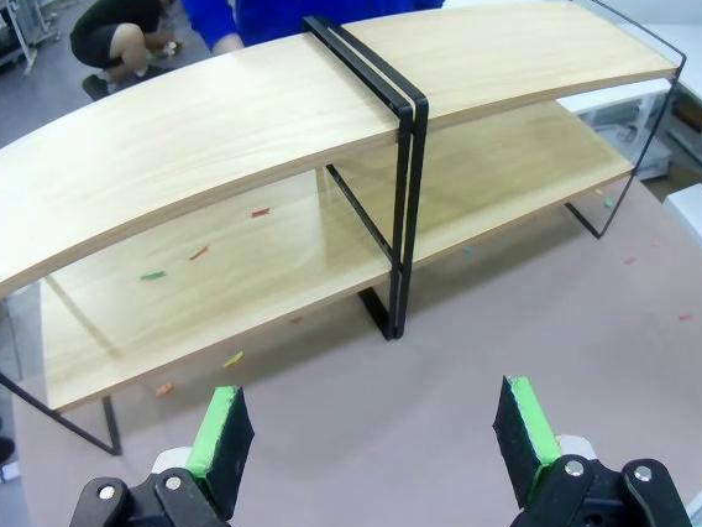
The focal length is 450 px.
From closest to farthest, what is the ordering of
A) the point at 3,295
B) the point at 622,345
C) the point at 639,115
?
the point at 3,295 < the point at 622,345 < the point at 639,115

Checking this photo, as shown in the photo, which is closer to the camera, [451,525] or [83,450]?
[451,525]

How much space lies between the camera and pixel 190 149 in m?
0.315

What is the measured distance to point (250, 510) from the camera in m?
0.465

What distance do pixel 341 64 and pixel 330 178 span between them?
0.620ft

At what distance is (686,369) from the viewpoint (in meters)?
0.538

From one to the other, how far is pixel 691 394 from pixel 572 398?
0.216 m

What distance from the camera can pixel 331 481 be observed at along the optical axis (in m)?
0.485

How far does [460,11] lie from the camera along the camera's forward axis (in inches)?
17.95

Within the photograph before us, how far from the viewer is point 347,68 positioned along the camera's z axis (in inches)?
14.75

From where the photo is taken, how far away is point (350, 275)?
463 millimetres

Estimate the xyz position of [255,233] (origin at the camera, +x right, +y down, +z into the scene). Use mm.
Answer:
(-109, -35, 502)

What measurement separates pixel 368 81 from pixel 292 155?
95 millimetres

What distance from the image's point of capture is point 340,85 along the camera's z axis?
0.357 metres

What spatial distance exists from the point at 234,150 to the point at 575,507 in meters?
0.301

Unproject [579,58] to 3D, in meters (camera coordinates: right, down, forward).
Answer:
(0.238, -0.217, 0.396)

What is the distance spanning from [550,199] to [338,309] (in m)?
0.321

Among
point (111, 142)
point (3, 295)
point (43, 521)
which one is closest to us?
point (3, 295)

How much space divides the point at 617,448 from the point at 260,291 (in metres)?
0.494

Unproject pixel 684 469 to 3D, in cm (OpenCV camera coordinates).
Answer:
(46.2, 28.5, 45.2)

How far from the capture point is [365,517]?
459mm

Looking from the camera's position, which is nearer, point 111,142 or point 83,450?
point 111,142
